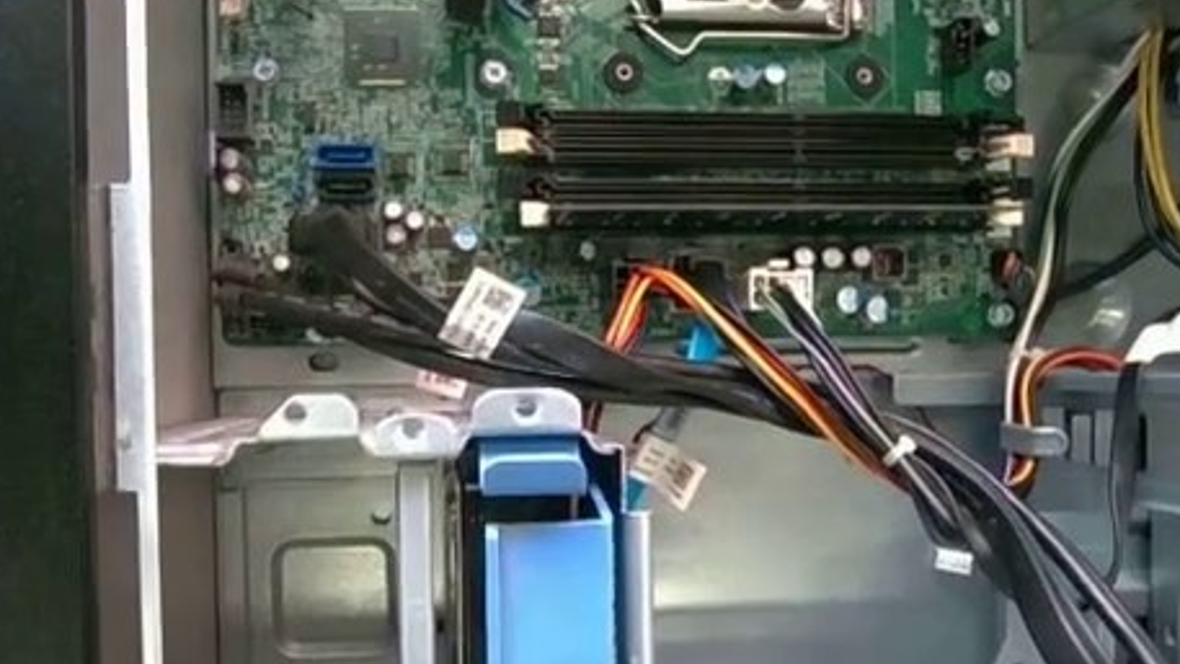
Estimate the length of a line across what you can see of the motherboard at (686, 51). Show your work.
Actual size: about 24.5 cm
Opposite edges: (215, 51), (1016, 51)
Apparent size = 1016 - 215 = 801 px
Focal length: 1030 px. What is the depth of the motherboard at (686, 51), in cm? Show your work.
Depth = focal length * actual size / apparent size = 1030 * 24.5 / 801 = 31.5 cm
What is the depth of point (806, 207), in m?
0.287
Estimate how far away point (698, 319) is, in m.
0.273
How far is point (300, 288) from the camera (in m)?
0.286
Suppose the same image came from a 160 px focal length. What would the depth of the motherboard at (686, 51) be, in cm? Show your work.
Depth = focal length * actual size / apparent size = 160 * 24.5 / 801 = 4.9 cm
